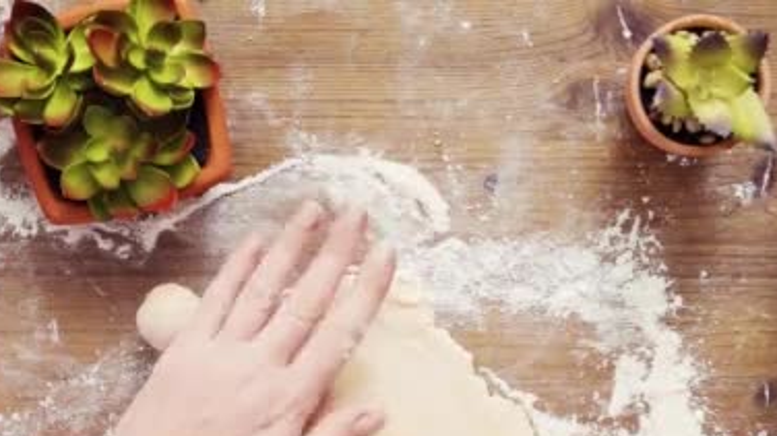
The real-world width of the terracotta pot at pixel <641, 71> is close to 7.7 centimetres.
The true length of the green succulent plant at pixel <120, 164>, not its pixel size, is 8.7 centimetres.
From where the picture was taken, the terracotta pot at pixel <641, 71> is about 116.2 centimetres away.
